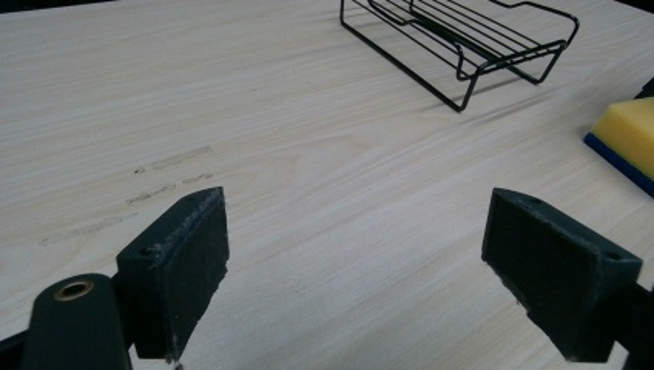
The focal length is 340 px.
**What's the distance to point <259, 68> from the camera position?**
316 mm.

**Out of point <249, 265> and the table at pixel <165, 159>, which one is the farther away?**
The table at pixel <165, 159>.

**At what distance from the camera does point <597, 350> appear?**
70 mm.

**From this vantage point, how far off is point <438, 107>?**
289 mm.

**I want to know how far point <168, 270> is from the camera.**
66 mm.

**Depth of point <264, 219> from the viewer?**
203 mm.

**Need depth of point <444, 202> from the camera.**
219 mm.

